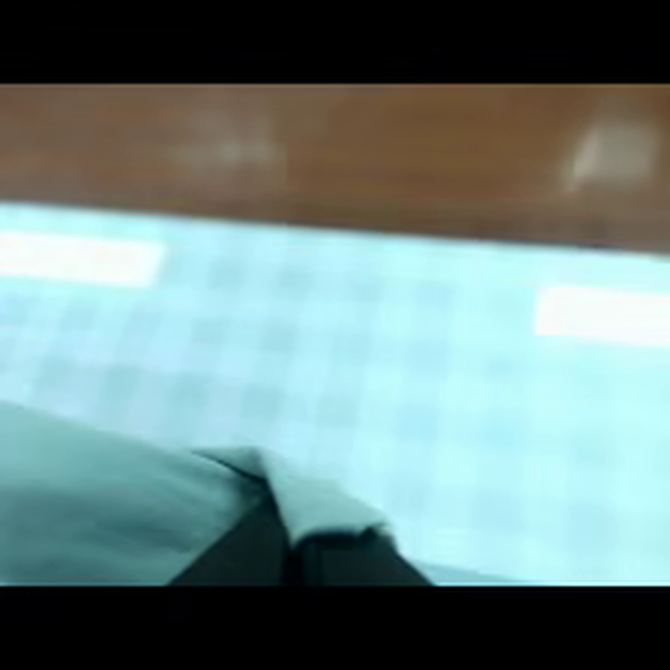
The spot at pixel (572, 557) lies at roughly five hundred eighty-two millimetres from the camera.
The spot at pixel (590, 282) has a depth from the camera of seven hundred nineteen millimetres.
In camera coordinates, the spot at pixel (468, 252) has a depth of seven hundred fifty-eight millimetres.
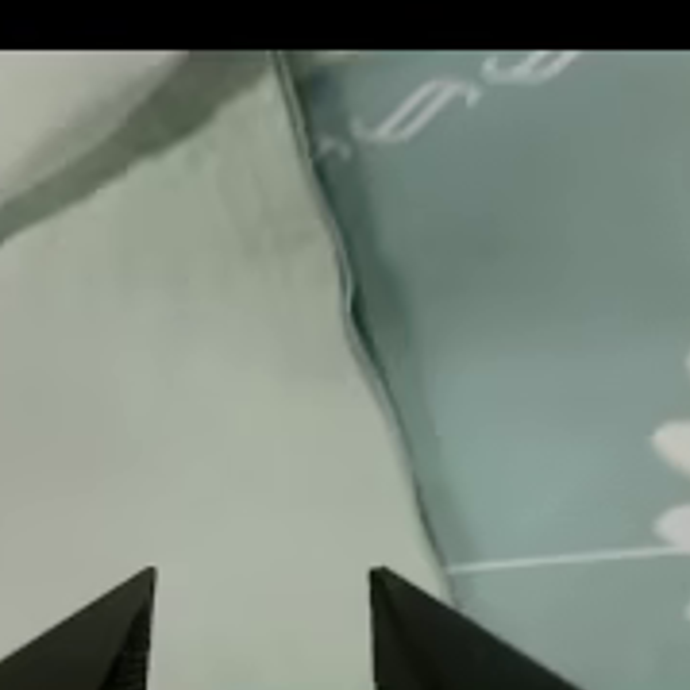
The spot at pixel (298, 422) lies at roughly two hundred fifty-five millimetres from the camera.
The spot at pixel (167, 645) has a depth from the camera of three hundred ten millimetres.
In camera coordinates, the spot at pixel (610, 537) has a depth of two hundred sixteen millimetres.
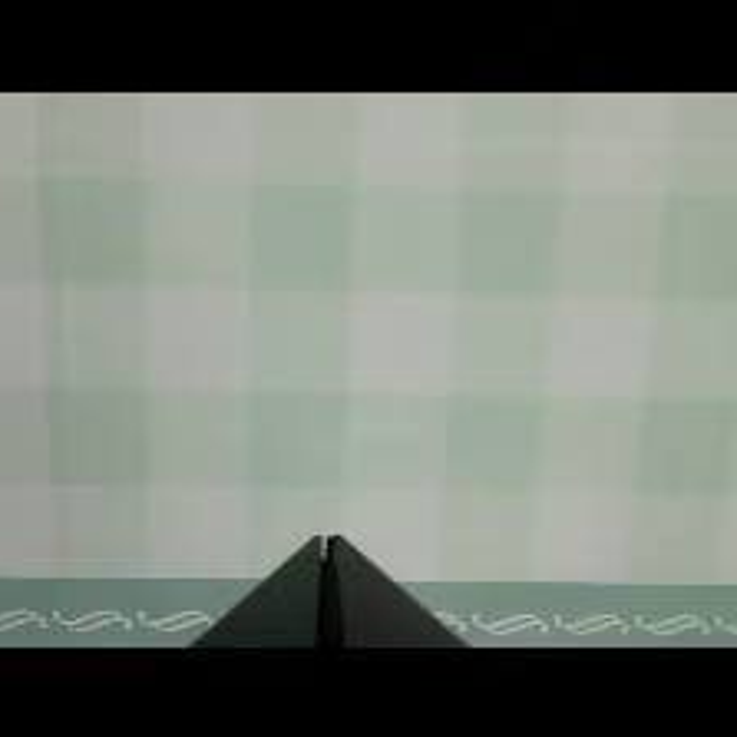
The spot at pixel (596, 120) lies at roughly three hundred fourteen millimetres from the camera.
The spot at pixel (609, 219) has a depth from the camera of three hundred nineteen millimetres.
In camera coordinates, the spot at pixel (494, 279) has a depth of three hundred fifteen millimetres.
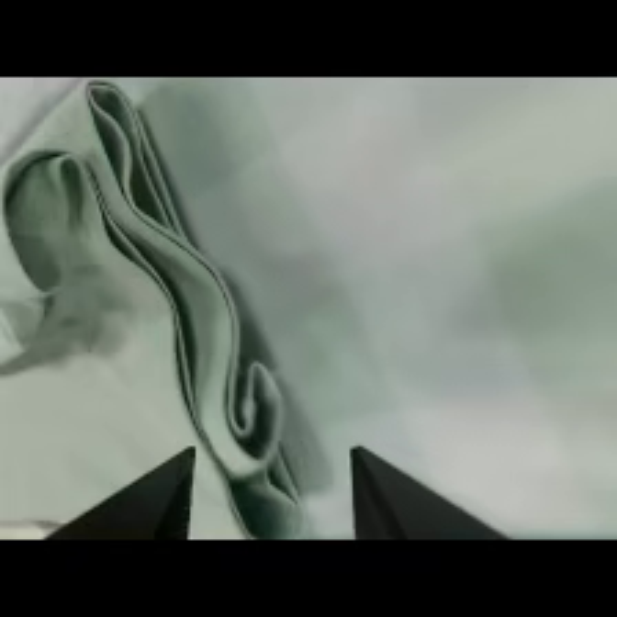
The spot at pixel (155, 499) lies at roughly one hundred fifty-one millimetres from the camera.
The spot at pixel (411, 205) has a depth from the camera of one hundred sixty-three millimetres.
In camera coordinates, the spot at pixel (585, 315) has a depth of one hundred forty-eight millimetres.
